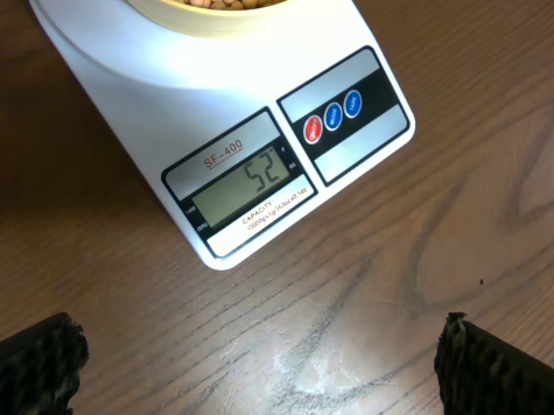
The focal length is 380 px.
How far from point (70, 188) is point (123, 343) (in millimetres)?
86

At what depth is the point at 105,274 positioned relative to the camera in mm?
195

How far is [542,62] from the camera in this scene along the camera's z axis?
27.5 centimetres

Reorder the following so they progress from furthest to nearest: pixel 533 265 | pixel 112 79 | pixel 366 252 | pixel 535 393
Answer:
pixel 533 265 → pixel 366 252 → pixel 112 79 → pixel 535 393

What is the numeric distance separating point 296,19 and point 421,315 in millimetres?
190

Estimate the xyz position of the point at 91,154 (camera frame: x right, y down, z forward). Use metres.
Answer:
(-0.098, -0.028, 0.196)

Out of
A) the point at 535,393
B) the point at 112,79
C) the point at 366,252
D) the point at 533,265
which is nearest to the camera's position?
the point at 535,393

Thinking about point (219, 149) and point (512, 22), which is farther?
point (512, 22)

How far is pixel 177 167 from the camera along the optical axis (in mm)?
185

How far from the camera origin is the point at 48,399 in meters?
0.083

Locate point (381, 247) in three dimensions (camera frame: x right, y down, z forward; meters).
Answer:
(0.064, 0.025, 0.236)

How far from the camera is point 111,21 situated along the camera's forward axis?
16.3 centimetres

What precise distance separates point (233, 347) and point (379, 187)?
0.129m

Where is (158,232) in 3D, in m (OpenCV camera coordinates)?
(-0.064, 0.014, 0.202)

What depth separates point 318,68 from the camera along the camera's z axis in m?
0.206

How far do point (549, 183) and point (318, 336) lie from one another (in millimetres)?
198

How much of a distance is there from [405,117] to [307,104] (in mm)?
63

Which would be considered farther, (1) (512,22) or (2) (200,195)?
(1) (512,22)

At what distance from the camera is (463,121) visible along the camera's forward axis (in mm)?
256

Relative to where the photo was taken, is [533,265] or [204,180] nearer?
[204,180]

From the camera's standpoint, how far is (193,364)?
0.669 feet

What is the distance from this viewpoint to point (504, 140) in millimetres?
263

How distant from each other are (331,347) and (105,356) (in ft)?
0.412
